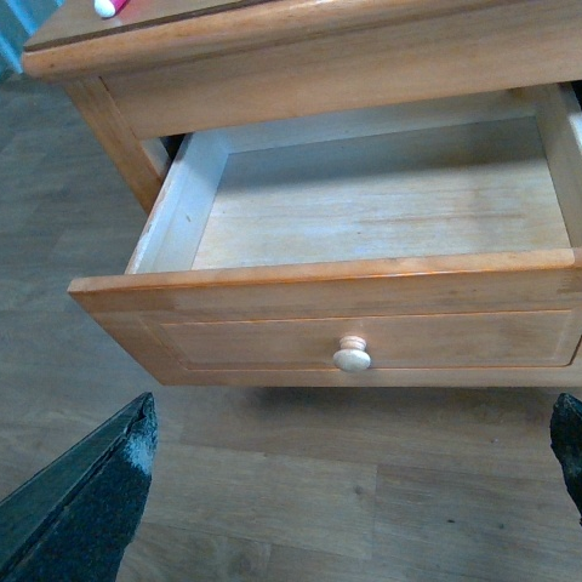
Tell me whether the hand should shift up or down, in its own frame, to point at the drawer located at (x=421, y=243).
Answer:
down
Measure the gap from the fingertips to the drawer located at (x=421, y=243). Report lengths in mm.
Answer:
336 mm
